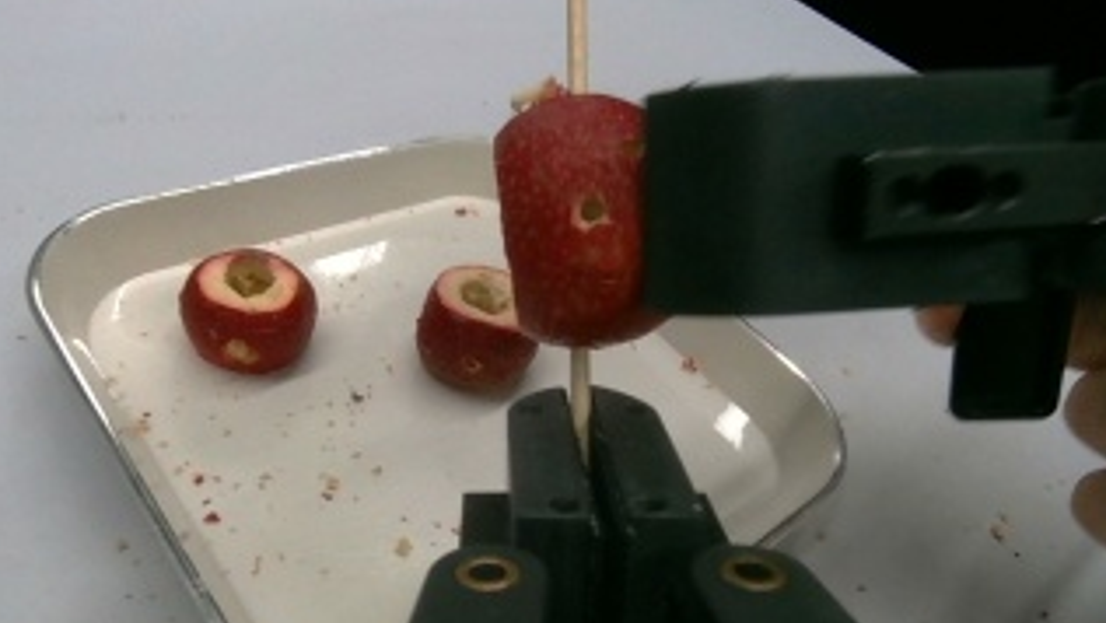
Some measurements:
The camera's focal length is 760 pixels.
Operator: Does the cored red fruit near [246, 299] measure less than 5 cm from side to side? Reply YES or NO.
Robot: YES.
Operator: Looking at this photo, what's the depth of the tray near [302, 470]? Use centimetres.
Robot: 15.9 cm.
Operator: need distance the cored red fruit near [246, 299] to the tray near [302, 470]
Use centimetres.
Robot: 4.0 cm.
